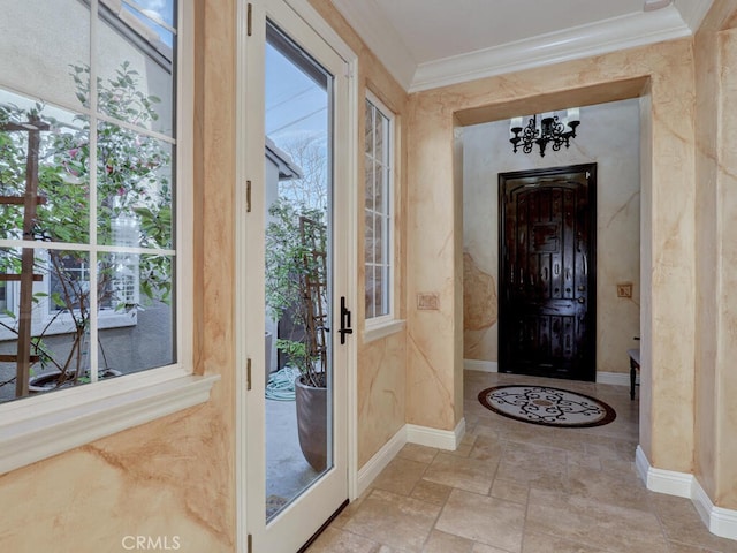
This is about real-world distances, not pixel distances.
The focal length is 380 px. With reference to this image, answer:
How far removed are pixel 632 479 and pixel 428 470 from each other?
1.26m

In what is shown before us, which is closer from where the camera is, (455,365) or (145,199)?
(145,199)

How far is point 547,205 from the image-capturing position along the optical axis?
15.5 feet

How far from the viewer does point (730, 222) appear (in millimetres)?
1874

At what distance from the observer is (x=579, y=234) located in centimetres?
457

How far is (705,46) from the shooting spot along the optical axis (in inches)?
80.4

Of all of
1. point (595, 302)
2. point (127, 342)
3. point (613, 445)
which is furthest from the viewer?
point (595, 302)

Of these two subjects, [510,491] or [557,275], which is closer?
[510,491]

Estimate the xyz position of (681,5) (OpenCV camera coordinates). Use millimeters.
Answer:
(1716, -1488, 2102)

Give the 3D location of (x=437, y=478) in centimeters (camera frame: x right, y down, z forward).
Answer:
(43, 128, 242)

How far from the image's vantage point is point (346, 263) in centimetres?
213

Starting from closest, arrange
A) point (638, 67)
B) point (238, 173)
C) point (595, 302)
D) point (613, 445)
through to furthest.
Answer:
point (238, 173) → point (638, 67) → point (613, 445) → point (595, 302)

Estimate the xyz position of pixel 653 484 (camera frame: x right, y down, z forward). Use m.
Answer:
(1.69, 1.23, 2.27)

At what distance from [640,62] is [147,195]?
2.79 meters

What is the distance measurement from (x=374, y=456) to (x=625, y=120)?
4622mm

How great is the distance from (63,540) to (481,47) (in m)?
3.11

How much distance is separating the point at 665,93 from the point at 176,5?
2589 mm

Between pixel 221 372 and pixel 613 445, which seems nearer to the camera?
pixel 221 372

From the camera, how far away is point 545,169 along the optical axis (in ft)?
15.5

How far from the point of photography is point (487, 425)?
10.7 ft

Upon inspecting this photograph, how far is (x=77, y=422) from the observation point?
924 mm

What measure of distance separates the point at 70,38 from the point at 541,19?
239 cm

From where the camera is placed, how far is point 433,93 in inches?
113
